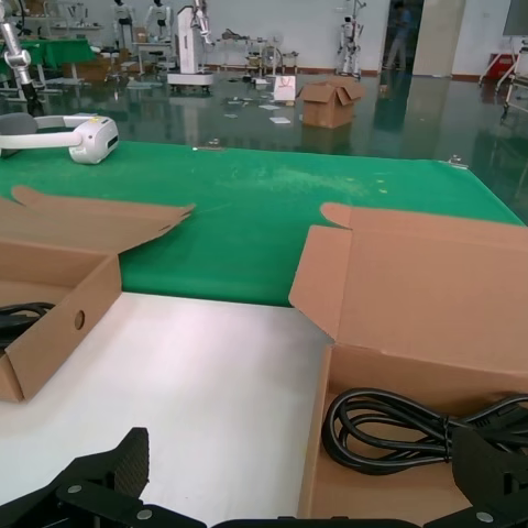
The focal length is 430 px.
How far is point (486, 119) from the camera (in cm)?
430.1
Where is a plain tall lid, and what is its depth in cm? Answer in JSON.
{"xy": [105, 226], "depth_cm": 58.3}
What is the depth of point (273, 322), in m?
0.454
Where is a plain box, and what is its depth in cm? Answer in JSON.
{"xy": [457, 314], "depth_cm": 37.1}
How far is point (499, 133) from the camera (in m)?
3.969
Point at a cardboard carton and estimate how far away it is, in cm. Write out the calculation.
Pixel: (330, 99)
Edges: (332, 77), (332, 127)
Apparent size = 127 - 77 = 50 px
Actual size ≈ 39.2 cm
Distance = focal length * actual size / apparent size = 430 * 39.2 / 50 = 337.1 cm
